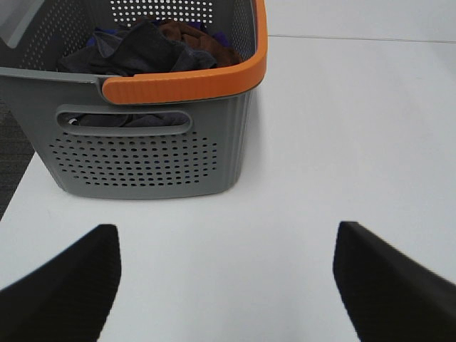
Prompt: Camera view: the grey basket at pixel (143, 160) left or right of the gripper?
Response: Left, that's it.

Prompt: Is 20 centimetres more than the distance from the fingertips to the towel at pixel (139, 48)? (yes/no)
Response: No

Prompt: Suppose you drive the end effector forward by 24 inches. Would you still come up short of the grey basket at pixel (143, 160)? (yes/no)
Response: No

